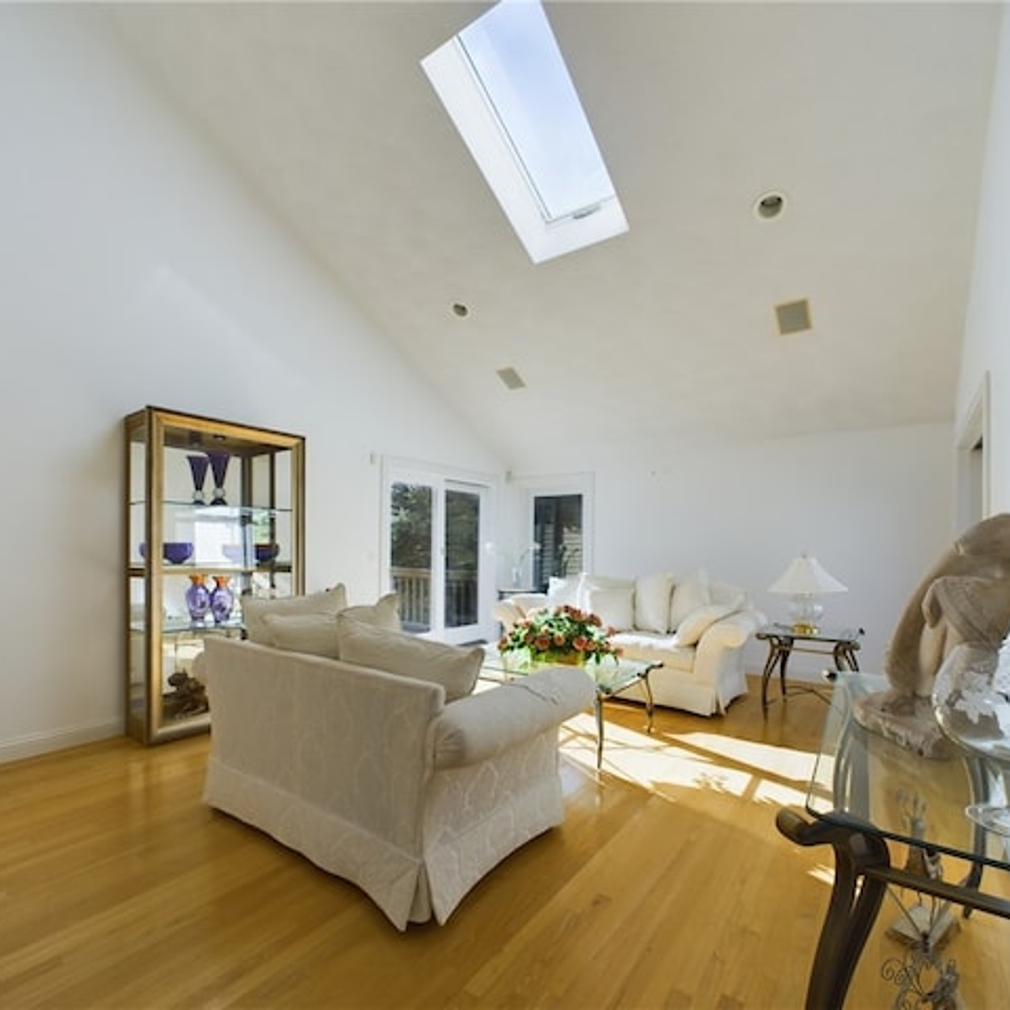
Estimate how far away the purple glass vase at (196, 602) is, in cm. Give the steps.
Edges: (197, 573), (197, 625)
Actual span: about 32.0 cm
Span in the image = 625 - 573 = 52 px
Focal length: about 600 px
Depth = focal length * actual span / span in the image = 600 * 32.0 / 52 = 369.2 cm
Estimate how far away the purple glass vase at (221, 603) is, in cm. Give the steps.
Edges: (222, 575), (220, 624)
Actual span: about 31.4 cm
Span in the image = sqrt((222 - 220)^2 + (624 - 575)^2) = 49 px
Depth = focal length * actual span / span in the image = 600 * 31.4 / 49 = 384.5 cm
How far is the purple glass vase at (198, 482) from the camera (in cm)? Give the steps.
Edges: (197, 454), (197, 504)
Actual span: about 32.0 cm
Span in the image = 504 - 454 = 50 px
Depth = focal length * actual span / span in the image = 600 * 32.0 / 50 = 384.0 cm
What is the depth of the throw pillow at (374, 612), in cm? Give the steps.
Edges: (338, 617), (400, 611)
Actual span: about 26.8 cm
Span in the image = sqrt((400 - 338)^2 + (617 - 611)^2) = 62 px
Depth = focal length * actual span / span in the image = 600 * 26.8 / 62 = 259.4 cm
